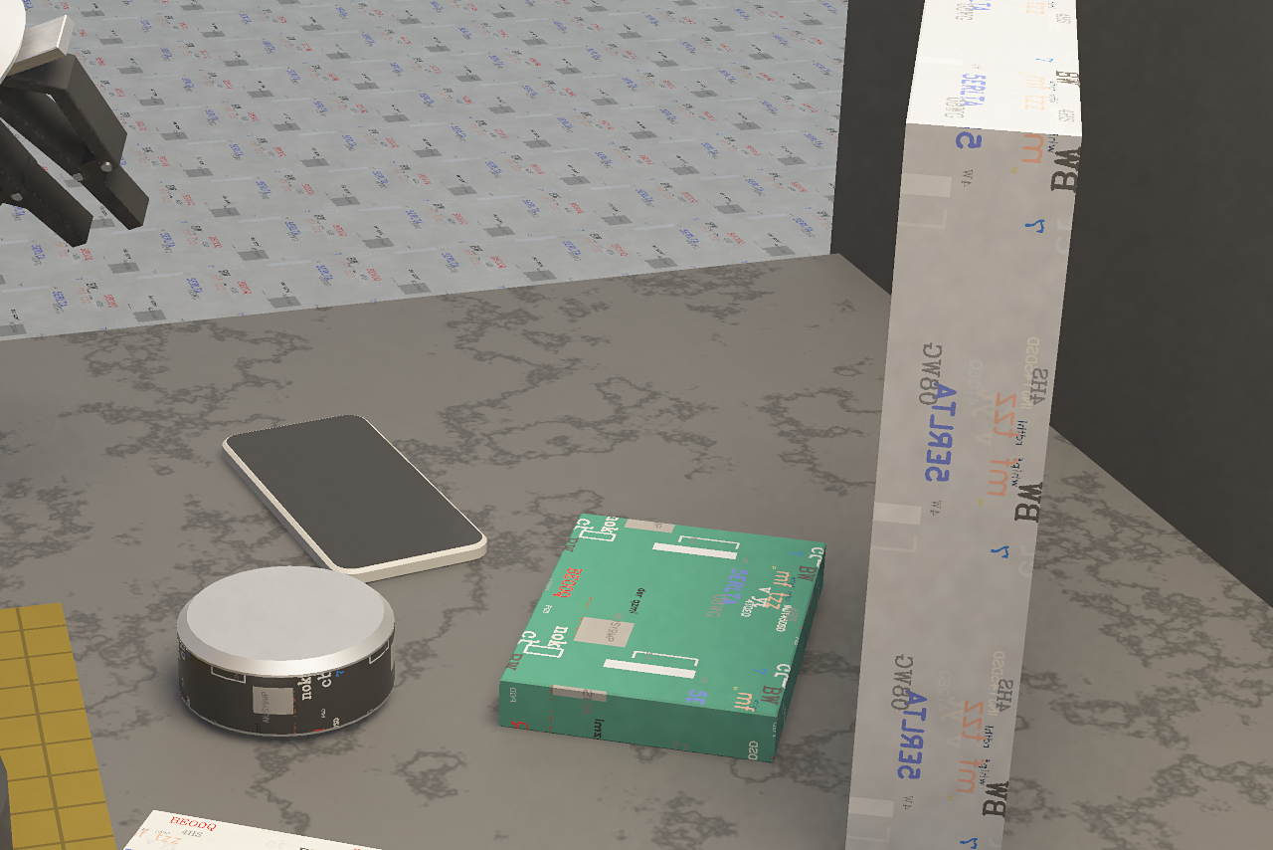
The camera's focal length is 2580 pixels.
width (the can): 0.083 m
the phone near (353, 499) distance from the can near (285, 652): 0.189 m
